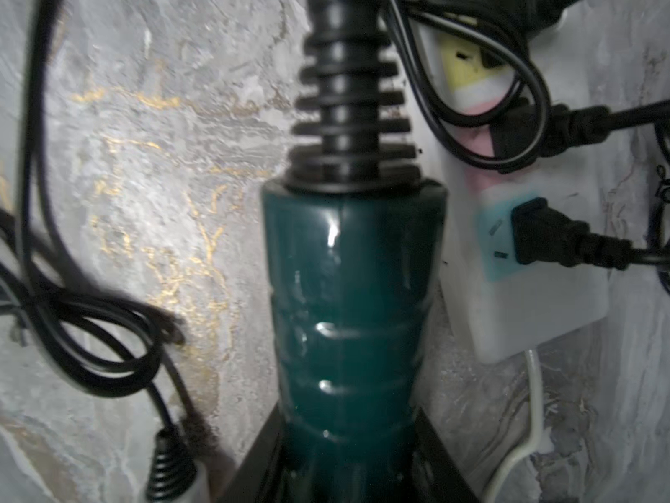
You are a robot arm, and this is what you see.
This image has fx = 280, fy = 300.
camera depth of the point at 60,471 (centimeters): 16.8
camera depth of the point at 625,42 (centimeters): 14.5
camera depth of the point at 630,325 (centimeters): 18.5
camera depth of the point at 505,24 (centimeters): 10.5
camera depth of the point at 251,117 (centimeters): 13.8
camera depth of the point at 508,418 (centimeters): 19.2
